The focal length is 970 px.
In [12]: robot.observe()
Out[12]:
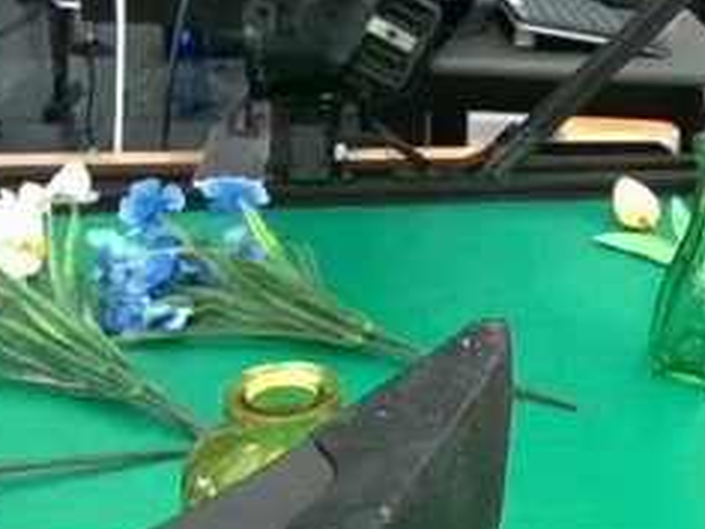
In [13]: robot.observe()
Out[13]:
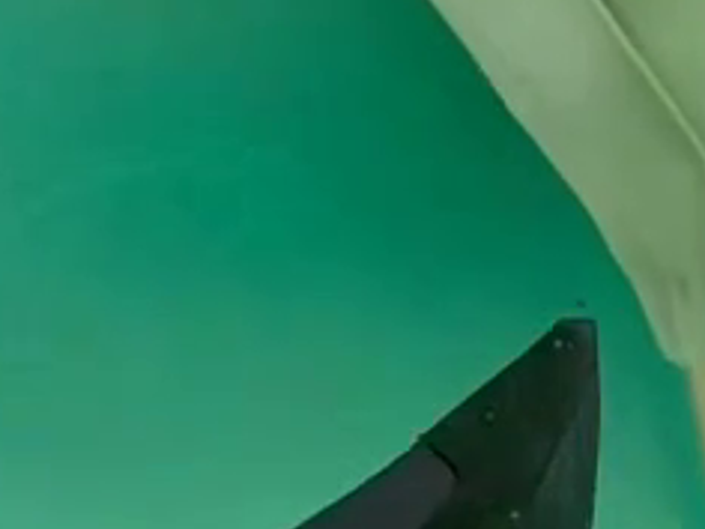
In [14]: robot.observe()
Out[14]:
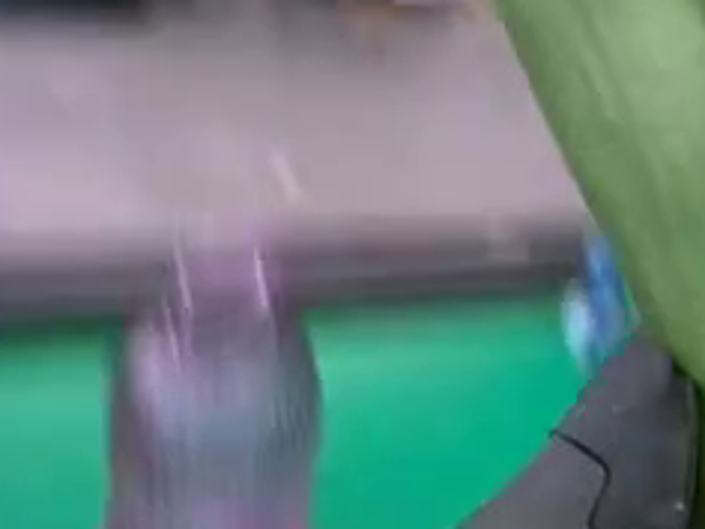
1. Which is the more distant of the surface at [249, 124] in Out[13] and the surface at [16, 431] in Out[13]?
the surface at [16, 431] in Out[13]
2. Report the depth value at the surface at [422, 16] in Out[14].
323.5 centimeters
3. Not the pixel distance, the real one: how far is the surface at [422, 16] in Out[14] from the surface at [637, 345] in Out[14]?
326.1 centimeters
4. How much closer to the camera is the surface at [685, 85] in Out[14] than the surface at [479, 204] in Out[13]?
5.8 centimeters
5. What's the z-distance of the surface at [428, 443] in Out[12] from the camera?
7.5 centimeters
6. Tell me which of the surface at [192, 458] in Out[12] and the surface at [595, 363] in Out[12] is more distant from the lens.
the surface at [595, 363] in Out[12]
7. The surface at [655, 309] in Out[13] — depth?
13.1 centimeters
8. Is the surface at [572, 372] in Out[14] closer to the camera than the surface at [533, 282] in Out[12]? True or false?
true
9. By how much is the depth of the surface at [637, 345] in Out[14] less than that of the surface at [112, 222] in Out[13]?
5.3 centimeters
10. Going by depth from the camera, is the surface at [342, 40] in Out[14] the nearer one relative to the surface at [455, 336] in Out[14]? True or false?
false
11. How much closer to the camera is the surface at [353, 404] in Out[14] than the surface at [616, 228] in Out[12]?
25.3 centimeters
